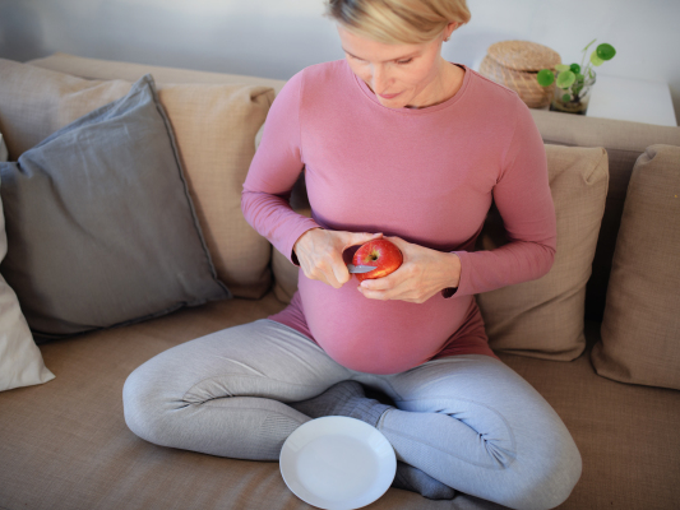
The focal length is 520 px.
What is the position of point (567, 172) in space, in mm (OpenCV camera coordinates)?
(534, -194, 1230)

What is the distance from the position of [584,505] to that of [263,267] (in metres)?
0.96

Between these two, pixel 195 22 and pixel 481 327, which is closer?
pixel 481 327

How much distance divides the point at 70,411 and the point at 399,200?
848mm

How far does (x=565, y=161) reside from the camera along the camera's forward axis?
4.06ft

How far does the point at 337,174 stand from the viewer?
3.48 ft

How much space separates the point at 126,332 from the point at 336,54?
1121 millimetres

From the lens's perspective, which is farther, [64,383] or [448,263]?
[64,383]

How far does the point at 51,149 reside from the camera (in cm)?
124

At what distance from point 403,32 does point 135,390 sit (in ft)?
2.83

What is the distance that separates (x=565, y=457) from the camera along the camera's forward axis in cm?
96

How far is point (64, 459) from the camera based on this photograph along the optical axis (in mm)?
1041

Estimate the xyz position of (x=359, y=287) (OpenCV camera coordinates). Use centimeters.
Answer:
(4, 6, 99)

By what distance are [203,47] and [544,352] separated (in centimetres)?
150

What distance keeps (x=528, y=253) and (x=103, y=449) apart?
975 mm

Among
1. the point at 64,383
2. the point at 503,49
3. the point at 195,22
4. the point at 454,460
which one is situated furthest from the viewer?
the point at 195,22

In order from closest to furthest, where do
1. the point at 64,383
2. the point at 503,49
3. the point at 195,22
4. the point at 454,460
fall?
the point at 454,460 < the point at 64,383 < the point at 503,49 < the point at 195,22

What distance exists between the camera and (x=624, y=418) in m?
1.21

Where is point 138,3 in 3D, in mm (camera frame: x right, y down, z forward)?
(-699, -874, 1808)

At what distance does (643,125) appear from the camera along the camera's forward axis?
1.34 metres

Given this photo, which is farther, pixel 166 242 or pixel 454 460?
pixel 166 242

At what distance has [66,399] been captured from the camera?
1170 mm

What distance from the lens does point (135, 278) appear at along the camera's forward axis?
1.30 m
